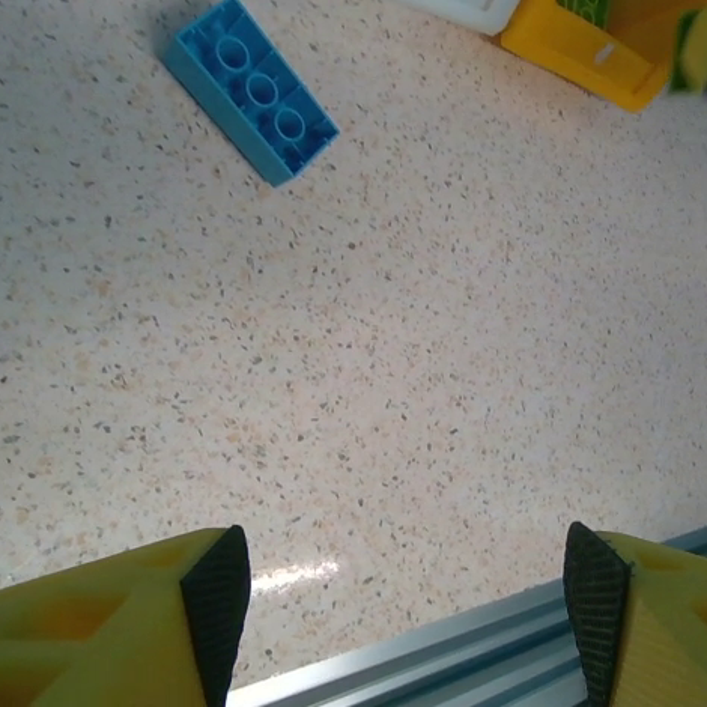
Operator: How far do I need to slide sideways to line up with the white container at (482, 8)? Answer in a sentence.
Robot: Laterally, the white container lies away from the gripper tips by 3.3 centimetres to the right.
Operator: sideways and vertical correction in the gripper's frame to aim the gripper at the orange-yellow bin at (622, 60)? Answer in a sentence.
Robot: To line the gripper up with the orange-yellow bin at (622, 60) in its own frame, it should move 12.0 centimetres to the right and 6.7 centimetres up.
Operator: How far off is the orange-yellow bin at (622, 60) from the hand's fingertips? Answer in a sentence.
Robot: Measured at the fingertips, my distance to the orange-yellow bin is 33.5 centimetres.
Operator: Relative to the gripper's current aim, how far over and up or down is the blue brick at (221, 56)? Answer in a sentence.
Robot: You point straight at the blue brick at (221, 56) after moving 7.3 centimetres to the left and 7.0 centimetres up.
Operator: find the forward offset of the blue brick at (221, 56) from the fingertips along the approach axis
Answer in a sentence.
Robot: Along the tool axis, the blue brick at (221, 56) sits beyond the tool tip by 18.1 centimetres.
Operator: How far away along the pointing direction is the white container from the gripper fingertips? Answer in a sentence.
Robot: To be level with the white container, the gripper must still advance 25.4 centimetres.
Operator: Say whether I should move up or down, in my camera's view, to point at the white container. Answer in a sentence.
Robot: In the camera picture, the vertical way to aim at the white container is up.
